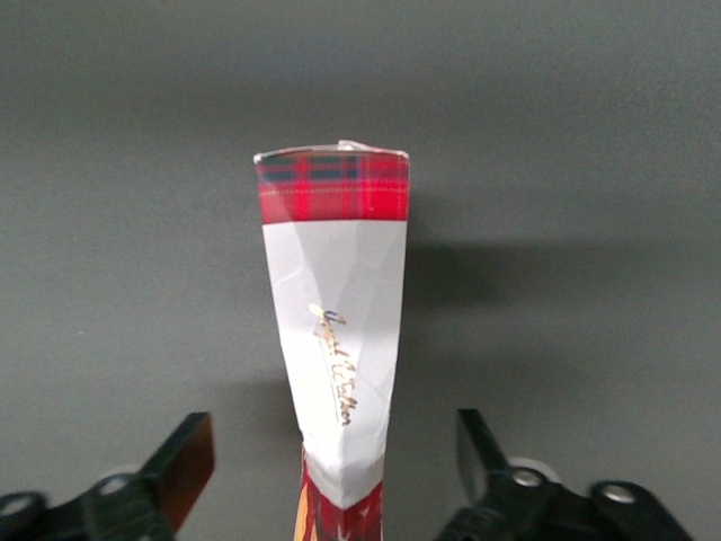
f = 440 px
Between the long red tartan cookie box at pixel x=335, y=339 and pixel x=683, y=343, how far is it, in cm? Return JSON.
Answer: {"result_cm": 20.1}
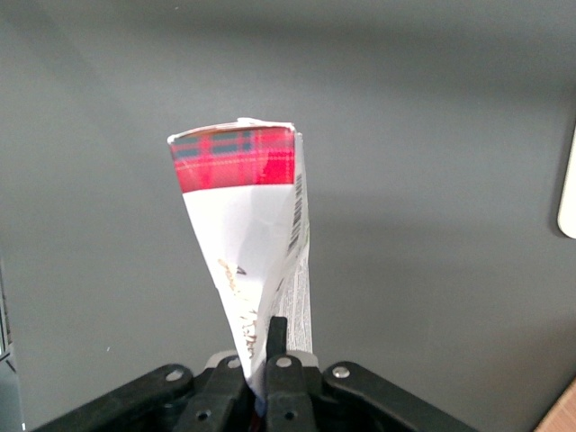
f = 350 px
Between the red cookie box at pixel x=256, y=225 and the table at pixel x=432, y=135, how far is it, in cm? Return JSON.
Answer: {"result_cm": 52.9}
